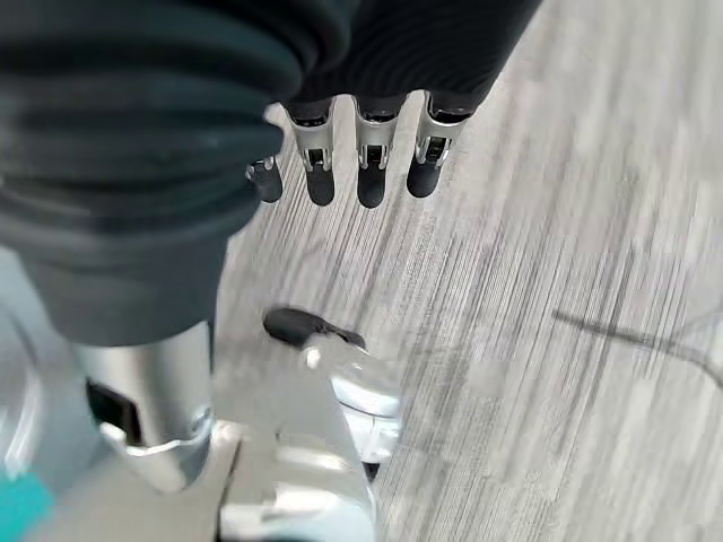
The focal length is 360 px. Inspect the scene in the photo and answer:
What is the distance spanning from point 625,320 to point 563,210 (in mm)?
222

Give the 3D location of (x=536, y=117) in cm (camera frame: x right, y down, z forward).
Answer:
(34.2, -30.3, 63.9)

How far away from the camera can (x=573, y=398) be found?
24.84 inches

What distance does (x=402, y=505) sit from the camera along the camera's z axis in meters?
0.63

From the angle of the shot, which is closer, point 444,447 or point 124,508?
point 124,508

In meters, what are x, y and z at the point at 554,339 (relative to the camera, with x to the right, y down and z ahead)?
(0.371, 0.091, 0.633)

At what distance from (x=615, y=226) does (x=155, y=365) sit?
776 mm

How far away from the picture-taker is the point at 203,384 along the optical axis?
0.07 metres

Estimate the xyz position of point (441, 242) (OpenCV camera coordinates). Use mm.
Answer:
(172, -81, 632)

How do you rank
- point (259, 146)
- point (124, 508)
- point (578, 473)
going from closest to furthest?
point (259, 146) → point (124, 508) → point (578, 473)

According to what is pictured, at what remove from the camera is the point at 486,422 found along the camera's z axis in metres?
0.63

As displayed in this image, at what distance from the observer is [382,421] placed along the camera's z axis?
1.384 ft

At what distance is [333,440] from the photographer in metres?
0.19

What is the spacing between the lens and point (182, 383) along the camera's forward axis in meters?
0.07

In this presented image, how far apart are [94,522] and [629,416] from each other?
79.2 centimetres

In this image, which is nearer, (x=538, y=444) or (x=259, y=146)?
(x=259, y=146)

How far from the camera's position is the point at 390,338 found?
628mm

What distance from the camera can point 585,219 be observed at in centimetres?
63.4

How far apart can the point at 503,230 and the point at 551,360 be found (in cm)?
24.5

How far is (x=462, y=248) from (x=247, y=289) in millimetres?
385

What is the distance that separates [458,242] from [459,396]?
0.27 m

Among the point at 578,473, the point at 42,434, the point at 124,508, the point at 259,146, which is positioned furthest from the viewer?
the point at 578,473

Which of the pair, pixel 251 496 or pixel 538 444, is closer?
pixel 251 496
